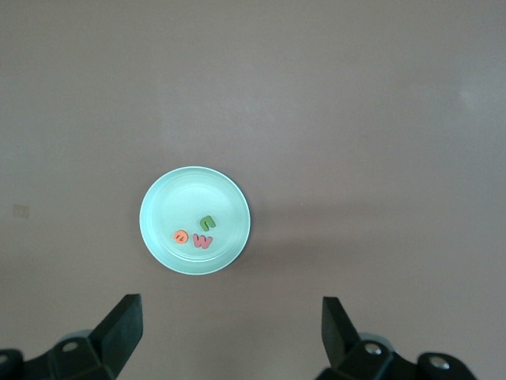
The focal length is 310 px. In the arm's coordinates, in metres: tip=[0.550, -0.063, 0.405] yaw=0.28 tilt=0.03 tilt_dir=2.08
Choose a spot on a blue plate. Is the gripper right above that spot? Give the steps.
Blue plate: at (195, 222)
Going straight down, the gripper lands at: (248, 205)
Gap right in the picture ≈ -0.099 m
Gap up in the picture ≈ -0.032 m
Picture right, in the arm's axes = (cos(yaw), sin(yaw)) = (cos(0.28), sin(0.28)) = (0.961, 0.276)
Picture up, in the arm's axes = (-sin(yaw), cos(yaw)) = (-0.276, 0.961)
Move = gap right × picture right + gap up × picture up = -0.099 × (0.961, 0.276) + (-0.032) × (-0.276, 0.961) = (-0.086, -0.058) m
New position = tip + move = (0.550, -0.063) + (-0.086, -0.058) = (0.464, -0.121) m
Length of the move = √((-0.086)² + (-0.058)²) = 0.104 m
Lined up (within 0.02 m)? 0.104 ≥ 0.02, so no
